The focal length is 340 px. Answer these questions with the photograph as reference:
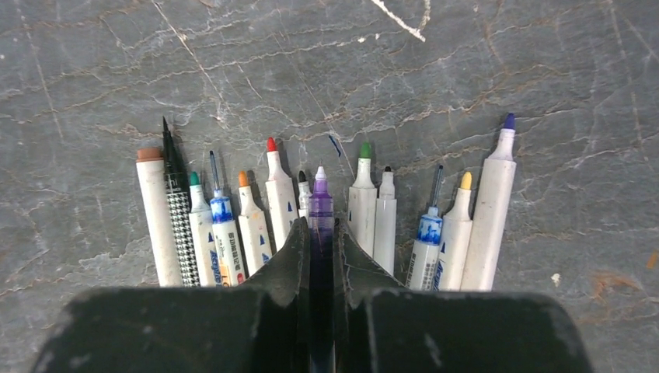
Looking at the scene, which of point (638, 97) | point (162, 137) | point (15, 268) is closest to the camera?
point (638, 97)

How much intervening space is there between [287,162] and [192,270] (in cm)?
7.4

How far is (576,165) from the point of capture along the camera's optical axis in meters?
0.144

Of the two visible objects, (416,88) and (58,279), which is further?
(58,279)

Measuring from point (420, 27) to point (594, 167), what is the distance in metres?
0.097

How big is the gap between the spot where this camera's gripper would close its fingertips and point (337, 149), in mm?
36

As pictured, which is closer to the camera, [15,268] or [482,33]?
[482,33]

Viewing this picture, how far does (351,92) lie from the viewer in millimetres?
156

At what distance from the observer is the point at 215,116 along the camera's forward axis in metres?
0.167

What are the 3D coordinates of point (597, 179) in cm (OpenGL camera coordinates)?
(11.6, 0.4, -14.3)

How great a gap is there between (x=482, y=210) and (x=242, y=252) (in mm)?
115

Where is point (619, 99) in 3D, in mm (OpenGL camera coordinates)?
(122, 37, -139)

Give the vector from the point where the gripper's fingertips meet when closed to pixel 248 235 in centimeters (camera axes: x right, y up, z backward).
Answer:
(-3.7, -0.6, -1.2)

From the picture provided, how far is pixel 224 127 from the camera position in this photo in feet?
0.547

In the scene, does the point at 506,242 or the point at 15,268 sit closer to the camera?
the point at 506,242

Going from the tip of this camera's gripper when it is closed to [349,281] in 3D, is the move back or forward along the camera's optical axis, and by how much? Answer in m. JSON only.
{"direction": "back", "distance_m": 0.068}

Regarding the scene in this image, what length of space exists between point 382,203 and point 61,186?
175 mm

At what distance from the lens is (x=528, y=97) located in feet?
0.475

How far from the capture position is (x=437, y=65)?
0.490 feet

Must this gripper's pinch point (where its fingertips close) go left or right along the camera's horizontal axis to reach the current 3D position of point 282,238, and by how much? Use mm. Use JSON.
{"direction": "left", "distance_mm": 20}

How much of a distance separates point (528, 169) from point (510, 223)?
25mm

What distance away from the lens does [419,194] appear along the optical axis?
15.5 centimetres

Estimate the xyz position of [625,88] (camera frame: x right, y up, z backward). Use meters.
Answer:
(0.124, 0.041, -0.139)

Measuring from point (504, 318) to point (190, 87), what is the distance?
0.567 feet

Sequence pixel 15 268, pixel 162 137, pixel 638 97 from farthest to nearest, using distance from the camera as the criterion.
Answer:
pixel 15 268
pixel 162 137
pixel 638 97

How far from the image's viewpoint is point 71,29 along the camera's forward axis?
0.577 ft

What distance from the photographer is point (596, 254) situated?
0.476 ft
